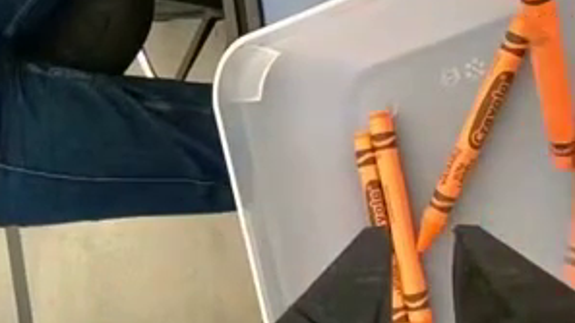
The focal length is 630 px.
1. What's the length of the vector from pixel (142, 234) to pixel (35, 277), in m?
0.471 m
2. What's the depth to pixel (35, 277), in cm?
182.1 cm
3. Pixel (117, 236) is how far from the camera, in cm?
159.0 cm
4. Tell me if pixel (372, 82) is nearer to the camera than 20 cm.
No
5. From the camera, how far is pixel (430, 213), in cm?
22.6 cm
